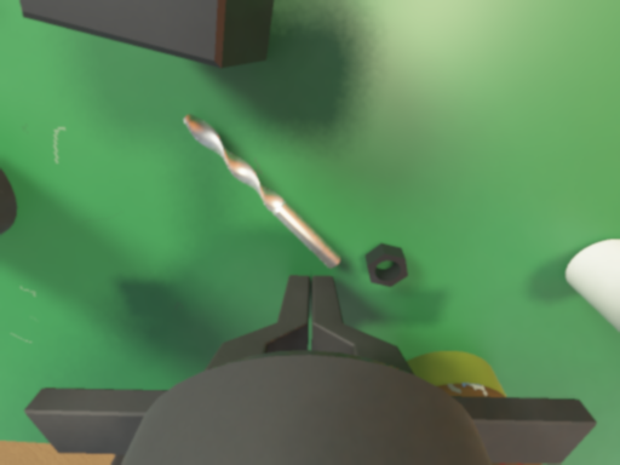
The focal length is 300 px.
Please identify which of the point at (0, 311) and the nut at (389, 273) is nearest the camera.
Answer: The nearer one is the nut at (389, 273).
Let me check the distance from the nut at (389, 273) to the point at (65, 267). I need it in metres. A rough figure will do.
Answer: 0.12 m
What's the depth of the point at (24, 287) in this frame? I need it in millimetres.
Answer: The camera is 122 mm from the point at (24, 287).
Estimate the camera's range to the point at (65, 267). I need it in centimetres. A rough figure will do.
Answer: The point at (65, 267) sits about 12 cm away.
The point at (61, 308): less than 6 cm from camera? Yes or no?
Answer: No.
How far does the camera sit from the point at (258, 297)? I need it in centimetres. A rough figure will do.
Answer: The point at (258, 297) sits about 12 cm away.
